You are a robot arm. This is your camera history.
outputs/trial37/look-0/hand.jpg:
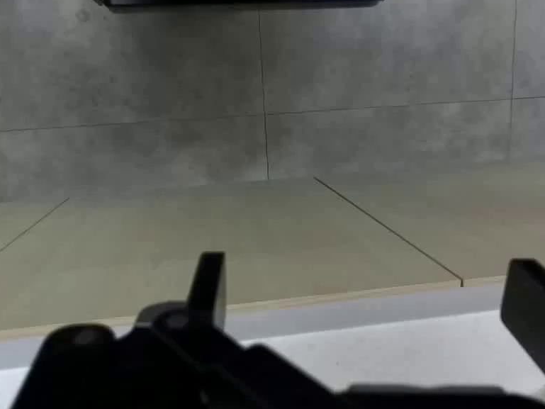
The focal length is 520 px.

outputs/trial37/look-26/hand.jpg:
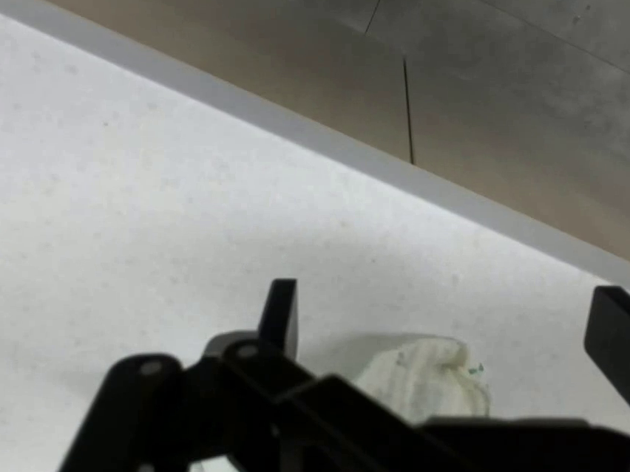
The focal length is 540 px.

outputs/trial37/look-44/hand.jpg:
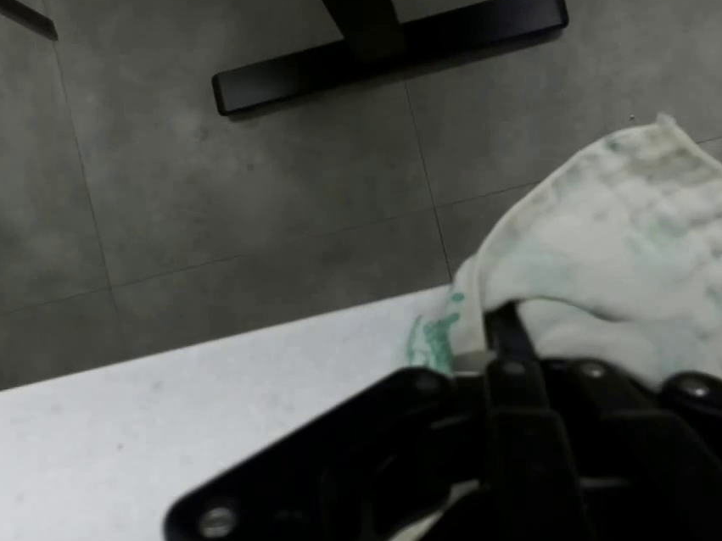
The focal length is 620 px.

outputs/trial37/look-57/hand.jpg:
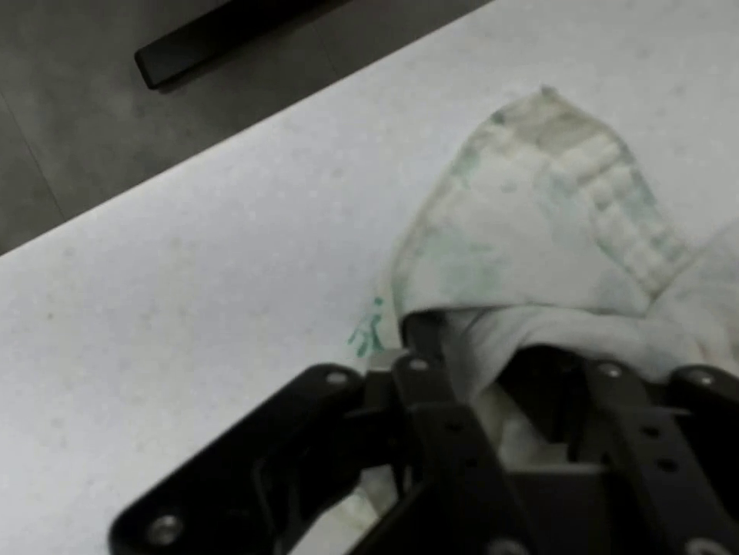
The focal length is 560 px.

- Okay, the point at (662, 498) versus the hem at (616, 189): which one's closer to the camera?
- the point at (662, 498)
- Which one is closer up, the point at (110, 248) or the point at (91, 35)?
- the point at (110, 248)
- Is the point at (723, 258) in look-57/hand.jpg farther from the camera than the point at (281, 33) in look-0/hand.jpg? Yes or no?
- no
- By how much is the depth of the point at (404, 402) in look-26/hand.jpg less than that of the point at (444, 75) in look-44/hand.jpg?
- 0.82m
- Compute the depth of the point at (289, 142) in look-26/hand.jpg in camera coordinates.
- 0.23m
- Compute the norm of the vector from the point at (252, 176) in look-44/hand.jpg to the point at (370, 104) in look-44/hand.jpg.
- 0.25m
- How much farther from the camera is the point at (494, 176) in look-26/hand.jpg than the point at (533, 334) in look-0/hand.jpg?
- 0.24m
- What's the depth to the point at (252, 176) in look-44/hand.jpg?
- 1.15m
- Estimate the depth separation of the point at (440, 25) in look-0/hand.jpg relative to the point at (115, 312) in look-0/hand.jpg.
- 0.81m
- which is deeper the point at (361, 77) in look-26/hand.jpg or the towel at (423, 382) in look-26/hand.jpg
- the point at (361, 77) in look-26/hand.jpg
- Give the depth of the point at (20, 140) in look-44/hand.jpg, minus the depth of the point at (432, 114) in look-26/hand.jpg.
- 0.75m
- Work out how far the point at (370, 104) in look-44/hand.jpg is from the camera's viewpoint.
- 1.12m
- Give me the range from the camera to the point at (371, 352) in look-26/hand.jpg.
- 0.27m
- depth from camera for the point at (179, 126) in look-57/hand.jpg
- 1.11m
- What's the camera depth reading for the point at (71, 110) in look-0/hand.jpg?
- 1.17m
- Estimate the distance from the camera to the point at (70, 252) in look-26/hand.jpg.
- 0.27m
